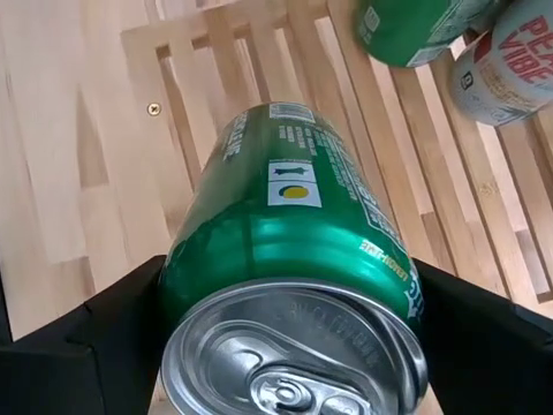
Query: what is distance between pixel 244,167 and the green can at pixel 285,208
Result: Roughly 2.6 cm.
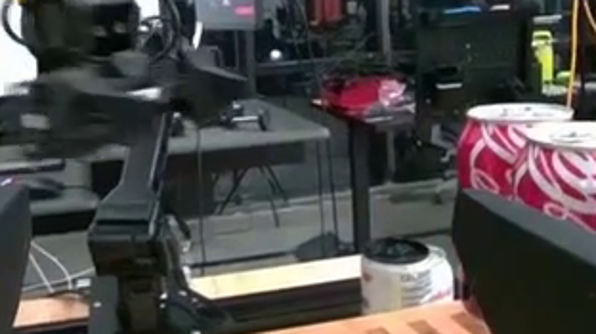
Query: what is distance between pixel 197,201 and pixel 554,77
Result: Roughly 193.8 cm.
